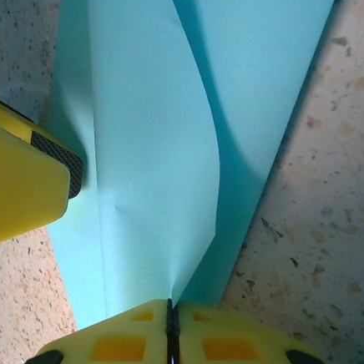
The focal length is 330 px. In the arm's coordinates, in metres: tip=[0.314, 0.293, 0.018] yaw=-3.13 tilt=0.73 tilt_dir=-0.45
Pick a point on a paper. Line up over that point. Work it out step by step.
Paper: at (151, 141)
Going straight down, the gripper lands at: (192, 303)
Error right in the picture ~ -0.009 m
Error up in the picture ~ 0.049 m
Picture right, in the arm's axes = (cos(yaw), sin(yaw)) = (cos(-3.13), sin(-3.13)) = (-1.000, -0.012)
Picture up, in the arm's axes = (-sin(yaw), cos(yaw)) = (0.012, -1.000)
Move = error right * picture right + error up * picture up = -0.009 * (-1.000, -0.012) + 0.049 * (0.012, -1.000) = (0.010, -0.049) m
Target = tip + move = (0.314, 0.293) + (0.010, -0.049) = (0.324, 0.244) m
Distance to move = sqrt(0.010**2 + (-0.049)**2) = 0.050 m
Already lined up (within 0.02 m)? 0.050 >= 0.02, so no
